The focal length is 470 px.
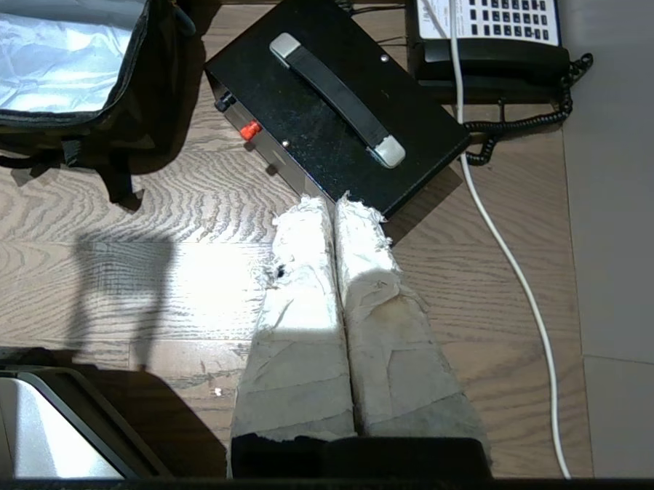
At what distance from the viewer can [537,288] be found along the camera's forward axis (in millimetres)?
670

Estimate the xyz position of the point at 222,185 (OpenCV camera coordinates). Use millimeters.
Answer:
(-150, -85, 661)

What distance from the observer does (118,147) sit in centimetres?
58.3

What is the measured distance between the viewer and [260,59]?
54.0cm

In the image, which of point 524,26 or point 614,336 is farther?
point 524,26

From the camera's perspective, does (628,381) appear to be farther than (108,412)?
Yes

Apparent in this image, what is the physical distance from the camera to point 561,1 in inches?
27.69

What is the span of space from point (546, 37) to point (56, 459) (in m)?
0.78

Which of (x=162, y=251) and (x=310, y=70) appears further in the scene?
(x=162, y=251)

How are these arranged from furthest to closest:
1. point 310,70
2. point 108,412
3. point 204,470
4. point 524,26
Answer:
1. point 524,26
2. point 204,470
3. point 310,70
4. point 108,412

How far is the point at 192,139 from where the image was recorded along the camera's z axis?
2.196 feet

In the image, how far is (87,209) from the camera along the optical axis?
64.1 cm

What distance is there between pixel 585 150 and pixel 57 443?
27.44 inches

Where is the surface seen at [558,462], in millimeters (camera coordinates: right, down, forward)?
(308, 292, 649)

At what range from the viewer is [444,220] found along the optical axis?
2.204ft

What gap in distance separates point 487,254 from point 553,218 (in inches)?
4.39

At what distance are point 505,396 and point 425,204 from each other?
11.04 inches

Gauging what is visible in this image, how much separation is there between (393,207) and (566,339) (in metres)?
0.34

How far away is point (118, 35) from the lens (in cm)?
67.2

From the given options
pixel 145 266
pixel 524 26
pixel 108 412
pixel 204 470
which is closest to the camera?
pixel 108 412

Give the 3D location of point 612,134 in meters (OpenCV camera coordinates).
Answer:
(0.353, -0.137, 0.607)

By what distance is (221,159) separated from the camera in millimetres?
668

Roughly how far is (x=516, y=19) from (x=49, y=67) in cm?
68.5
